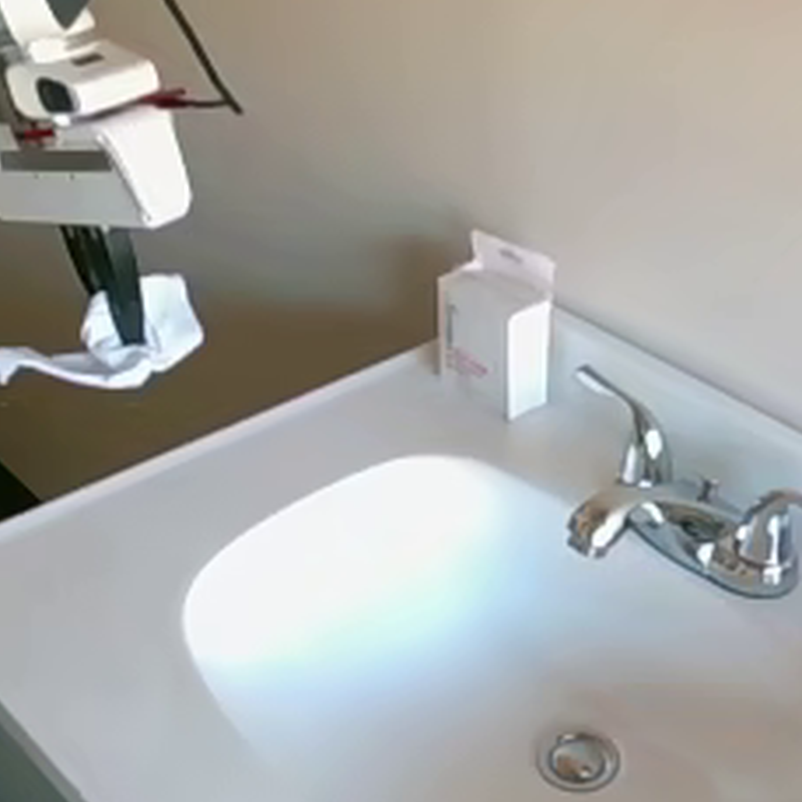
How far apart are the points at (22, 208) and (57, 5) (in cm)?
22.3
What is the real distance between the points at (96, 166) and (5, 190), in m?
0.12
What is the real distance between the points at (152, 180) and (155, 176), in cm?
0.4
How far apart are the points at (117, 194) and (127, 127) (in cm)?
4.7
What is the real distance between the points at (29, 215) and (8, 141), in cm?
5.5
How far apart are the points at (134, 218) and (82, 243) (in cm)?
8.7
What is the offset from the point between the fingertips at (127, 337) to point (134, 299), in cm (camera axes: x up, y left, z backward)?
2.7, -1.0, 1.6
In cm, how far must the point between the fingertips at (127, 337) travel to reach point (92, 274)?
5.5
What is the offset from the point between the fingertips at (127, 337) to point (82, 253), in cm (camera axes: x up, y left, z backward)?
5.8, 2.3, 3.4
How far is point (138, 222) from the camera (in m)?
0.91
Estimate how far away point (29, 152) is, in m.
0.95
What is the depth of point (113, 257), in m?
0.97
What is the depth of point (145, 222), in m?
0.90
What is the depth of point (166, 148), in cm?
90.2
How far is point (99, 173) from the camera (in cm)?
91.0
